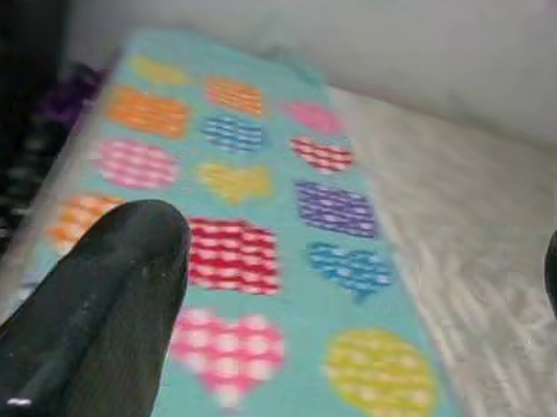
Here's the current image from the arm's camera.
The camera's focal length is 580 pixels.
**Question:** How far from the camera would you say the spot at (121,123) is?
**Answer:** ~0.911m

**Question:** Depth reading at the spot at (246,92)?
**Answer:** ~1.160m

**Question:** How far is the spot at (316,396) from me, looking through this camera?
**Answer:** ~0.579m

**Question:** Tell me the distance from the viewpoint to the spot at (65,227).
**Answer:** ~0.676m

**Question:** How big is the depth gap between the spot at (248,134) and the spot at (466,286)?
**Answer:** ~0.189m

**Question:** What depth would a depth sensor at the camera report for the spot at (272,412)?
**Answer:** ~0.549m

